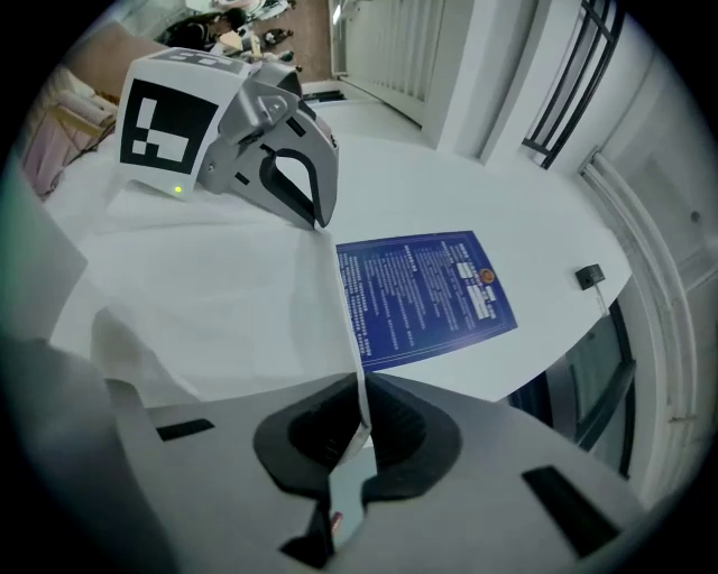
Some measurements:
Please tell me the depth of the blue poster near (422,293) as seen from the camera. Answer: 368 millimetres
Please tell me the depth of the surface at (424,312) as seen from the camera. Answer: 351 millimetres
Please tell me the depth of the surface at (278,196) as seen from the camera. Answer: 137 millimetres
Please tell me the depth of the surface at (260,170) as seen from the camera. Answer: 110 millimetres
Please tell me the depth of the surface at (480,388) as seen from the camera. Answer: 289 millimetres
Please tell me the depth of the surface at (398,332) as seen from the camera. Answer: 334 millimetres
